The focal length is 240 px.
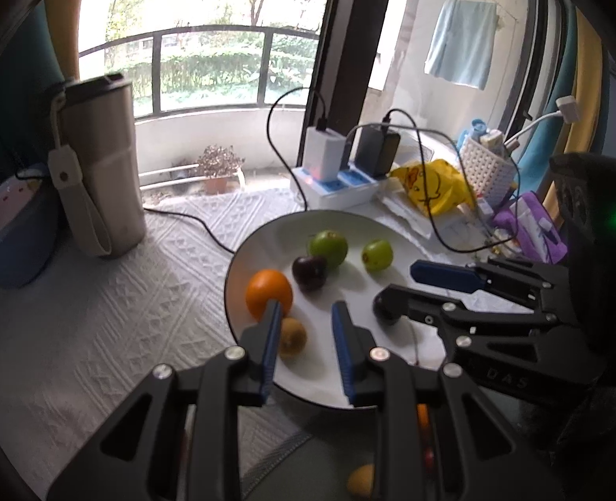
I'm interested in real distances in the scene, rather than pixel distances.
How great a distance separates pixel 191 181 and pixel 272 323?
157.5 centimetres

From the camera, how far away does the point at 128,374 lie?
116 mm

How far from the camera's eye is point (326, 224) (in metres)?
0.230

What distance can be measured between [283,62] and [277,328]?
1899 mm

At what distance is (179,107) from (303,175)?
158.8 cm

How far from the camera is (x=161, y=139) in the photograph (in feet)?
4.157

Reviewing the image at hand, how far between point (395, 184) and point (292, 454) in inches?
12.89

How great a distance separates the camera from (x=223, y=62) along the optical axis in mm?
1197

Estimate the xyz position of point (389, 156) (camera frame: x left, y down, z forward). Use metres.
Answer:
(-0.110, -0.126, 0.295)

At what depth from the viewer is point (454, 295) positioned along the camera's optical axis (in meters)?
0.217

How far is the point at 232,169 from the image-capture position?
144.6cm

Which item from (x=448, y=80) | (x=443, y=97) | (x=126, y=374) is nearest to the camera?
(x=126, y=374)

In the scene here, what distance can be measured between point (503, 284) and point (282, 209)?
236 millimetres

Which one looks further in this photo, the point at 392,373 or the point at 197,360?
the point at 197,360

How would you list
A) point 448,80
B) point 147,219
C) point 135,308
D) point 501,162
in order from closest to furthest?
point 135,308, point 147,219, point 501,162, point 448,80

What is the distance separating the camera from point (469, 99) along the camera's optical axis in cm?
100.2

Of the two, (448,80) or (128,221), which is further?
(448,80)

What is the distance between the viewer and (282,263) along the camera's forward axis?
0.664 ft

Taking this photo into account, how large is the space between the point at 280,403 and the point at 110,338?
13.5cm

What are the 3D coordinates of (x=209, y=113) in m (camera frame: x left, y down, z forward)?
(0.647, -0.906, 1.314)

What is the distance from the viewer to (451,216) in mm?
290

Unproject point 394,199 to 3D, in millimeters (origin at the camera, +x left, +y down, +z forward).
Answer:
(-114, -67, 300)
